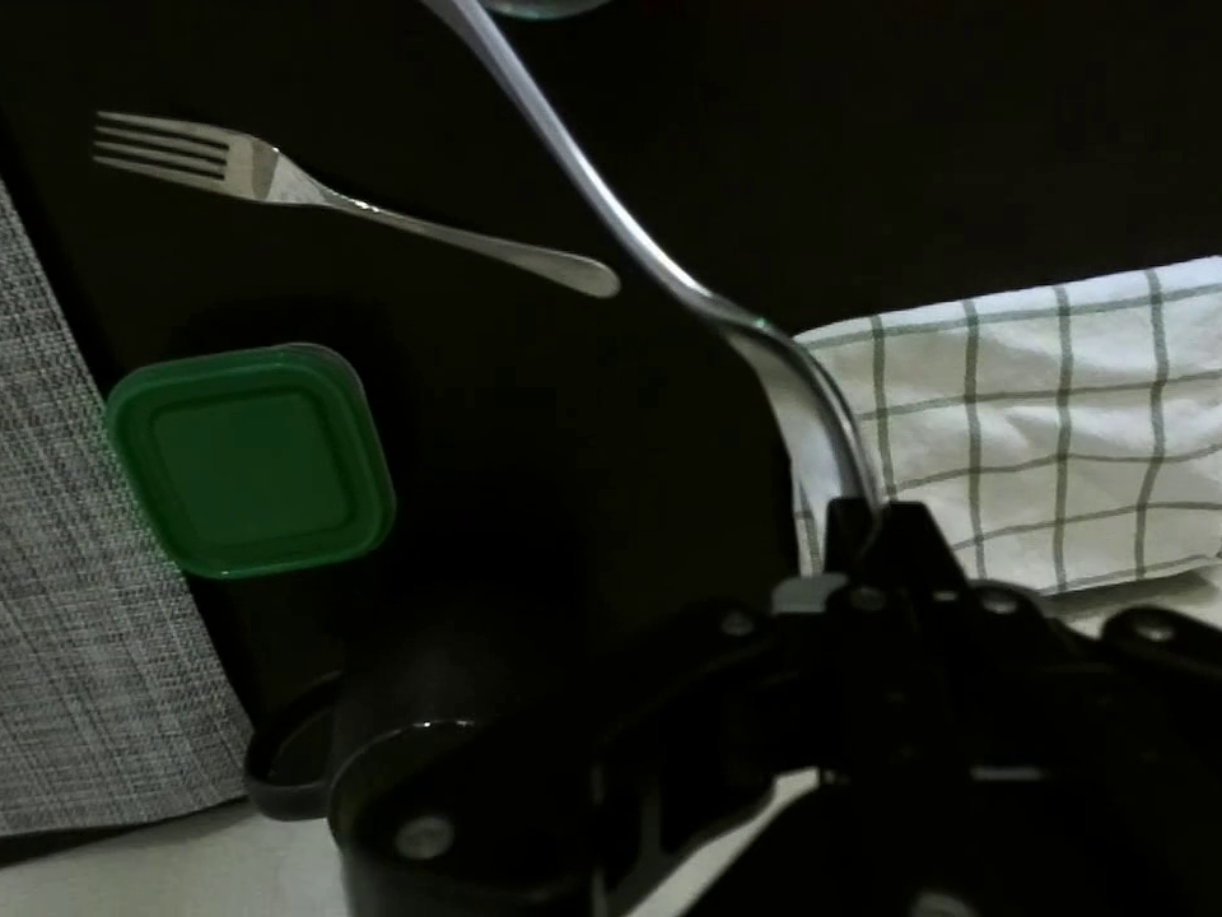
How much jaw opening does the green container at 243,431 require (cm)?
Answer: Just about 9 centimeters.
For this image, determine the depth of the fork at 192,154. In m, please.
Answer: That's 0.32 meters.
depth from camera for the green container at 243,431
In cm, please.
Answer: Around 34 centimeters.
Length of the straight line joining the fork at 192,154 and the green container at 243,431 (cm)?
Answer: Close to 10 centimeters.
